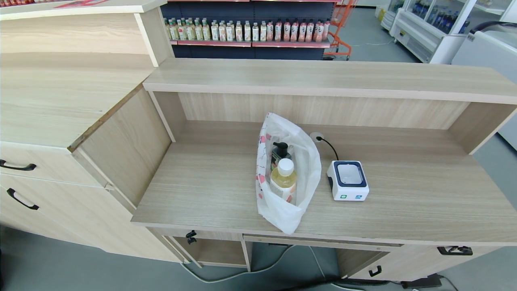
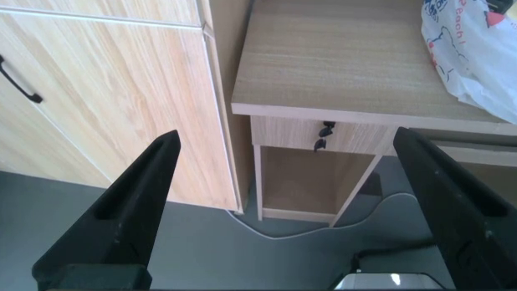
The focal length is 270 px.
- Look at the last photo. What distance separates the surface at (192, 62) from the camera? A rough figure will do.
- 45 cm
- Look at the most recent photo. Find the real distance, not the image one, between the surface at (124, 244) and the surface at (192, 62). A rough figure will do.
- 41 cm
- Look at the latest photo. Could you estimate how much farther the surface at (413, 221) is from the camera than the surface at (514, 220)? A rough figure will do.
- 97 cm
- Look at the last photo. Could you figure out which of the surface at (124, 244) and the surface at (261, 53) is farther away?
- the surface at (261, 53)
